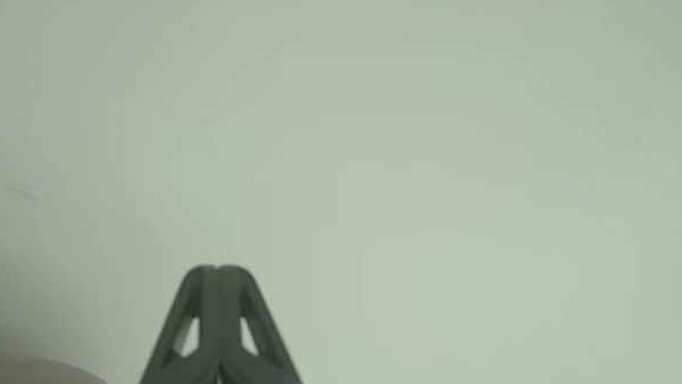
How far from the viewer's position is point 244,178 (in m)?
0.81

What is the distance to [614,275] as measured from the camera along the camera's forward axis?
0.96 meters

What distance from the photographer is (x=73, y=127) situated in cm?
72.8

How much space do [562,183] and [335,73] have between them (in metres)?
0.38

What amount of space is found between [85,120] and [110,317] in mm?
343

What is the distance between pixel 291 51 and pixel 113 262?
16.36 inches

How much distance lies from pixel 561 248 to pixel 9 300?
0.88 m

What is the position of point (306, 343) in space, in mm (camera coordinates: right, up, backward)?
(-59, -261, -959)

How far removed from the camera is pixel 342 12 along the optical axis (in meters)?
0.74

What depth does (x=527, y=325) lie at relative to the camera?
1.01 m

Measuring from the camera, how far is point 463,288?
3.130 feet

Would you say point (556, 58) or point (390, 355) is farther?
point (390, 355)

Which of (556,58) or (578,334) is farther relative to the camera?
(578,334)

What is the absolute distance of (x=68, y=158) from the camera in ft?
2.44

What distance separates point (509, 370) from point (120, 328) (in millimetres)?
693

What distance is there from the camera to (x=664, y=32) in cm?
82.9

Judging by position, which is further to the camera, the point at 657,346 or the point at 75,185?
the point at 657,346

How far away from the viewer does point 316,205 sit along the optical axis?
85.1 centimetres

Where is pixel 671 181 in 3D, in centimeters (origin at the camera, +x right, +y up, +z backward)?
(46.5, 1.1, -90.4)

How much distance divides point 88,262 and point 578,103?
2.444 feet

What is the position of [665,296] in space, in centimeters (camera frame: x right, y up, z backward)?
(51.0, -17.1, -98.7)
